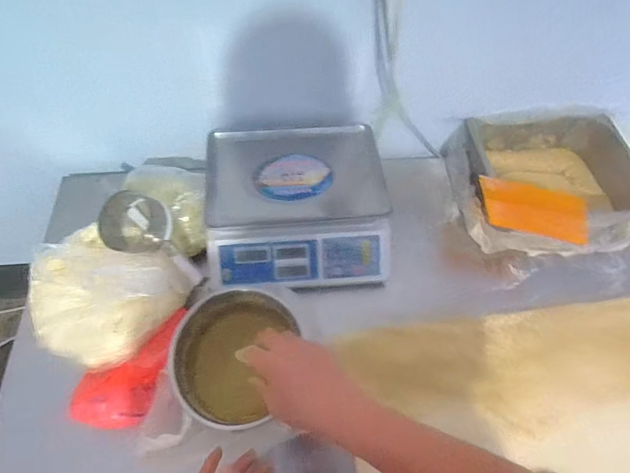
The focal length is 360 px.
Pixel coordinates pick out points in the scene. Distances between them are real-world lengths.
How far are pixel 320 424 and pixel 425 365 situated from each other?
30.5 centimetres

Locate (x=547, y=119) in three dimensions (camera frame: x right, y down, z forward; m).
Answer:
(0.514, -0.261, 0.829)

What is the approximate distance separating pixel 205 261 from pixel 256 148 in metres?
0.281

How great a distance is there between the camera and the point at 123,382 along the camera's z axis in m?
0.531

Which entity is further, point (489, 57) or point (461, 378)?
point (489, 57)

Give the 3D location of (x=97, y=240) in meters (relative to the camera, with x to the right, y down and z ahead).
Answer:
(-0.361, 0.006, 0.575)

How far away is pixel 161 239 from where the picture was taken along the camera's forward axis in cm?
59.7

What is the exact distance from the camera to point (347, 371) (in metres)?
0.624

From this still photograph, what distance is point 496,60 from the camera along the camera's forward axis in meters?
0.894

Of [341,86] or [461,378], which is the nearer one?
[461,378]

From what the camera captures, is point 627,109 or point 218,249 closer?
point 218,249

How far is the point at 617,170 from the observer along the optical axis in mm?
815

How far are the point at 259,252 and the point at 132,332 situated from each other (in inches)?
9.52

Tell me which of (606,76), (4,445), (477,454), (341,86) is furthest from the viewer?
(606,76)

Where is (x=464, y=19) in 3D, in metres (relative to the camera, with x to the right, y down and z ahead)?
(0.363, -0.529, 0.899)

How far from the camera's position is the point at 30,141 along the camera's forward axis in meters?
0.678

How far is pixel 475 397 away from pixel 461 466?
275 millimetres

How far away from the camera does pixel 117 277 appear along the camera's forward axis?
1.867 feet

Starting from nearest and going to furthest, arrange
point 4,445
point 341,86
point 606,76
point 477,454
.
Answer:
point 477,454 → point 4,445 → point 341,86 → point 606,76

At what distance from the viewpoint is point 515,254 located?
73.9 cm

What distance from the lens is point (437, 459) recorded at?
1.176 ft

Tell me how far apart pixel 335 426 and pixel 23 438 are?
516mm

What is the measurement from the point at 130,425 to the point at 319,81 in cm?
69.3
